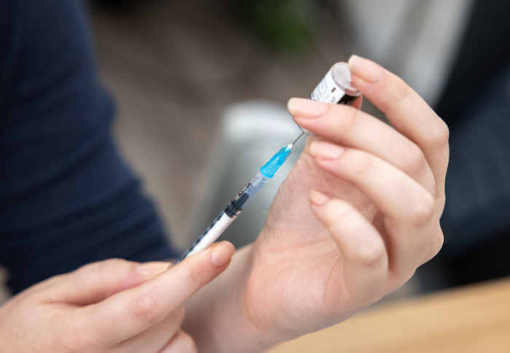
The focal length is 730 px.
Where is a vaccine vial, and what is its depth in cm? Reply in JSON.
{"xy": [335, 87], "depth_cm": 30.7}
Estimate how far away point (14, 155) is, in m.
0.436
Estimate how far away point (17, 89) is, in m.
0.428
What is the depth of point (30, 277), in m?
0.452
